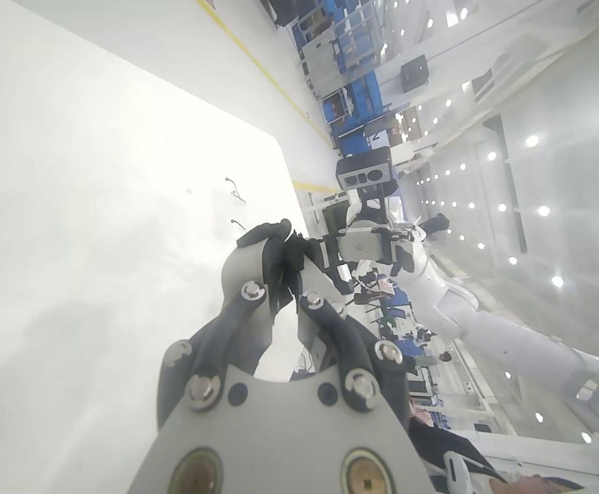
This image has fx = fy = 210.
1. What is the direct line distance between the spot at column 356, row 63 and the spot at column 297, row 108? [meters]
2.88
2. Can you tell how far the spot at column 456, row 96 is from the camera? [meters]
6.57
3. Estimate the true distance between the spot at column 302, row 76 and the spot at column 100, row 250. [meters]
5.74
